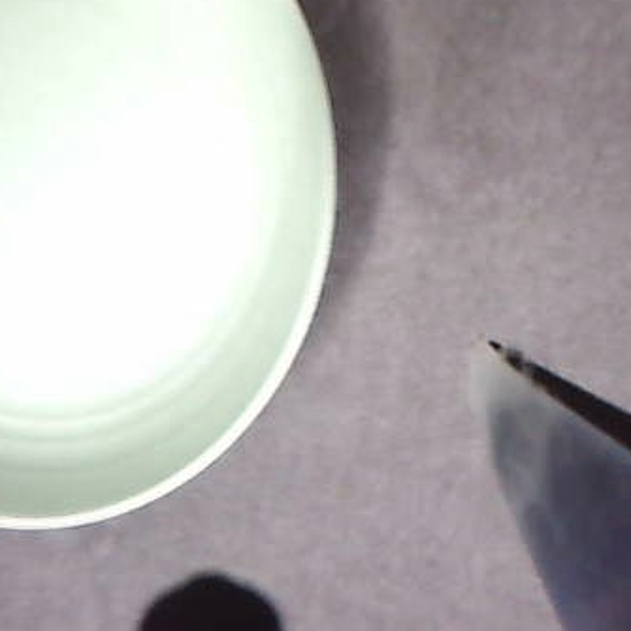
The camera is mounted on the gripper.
**Question:** Need depth of the pale green plate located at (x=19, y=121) from the camera. Give it in centimeters.
**Answer:** ~26.2 cm

**Question:** Checking alignment with the pale green plate: does the arm go left or right?
**Answer:** Left

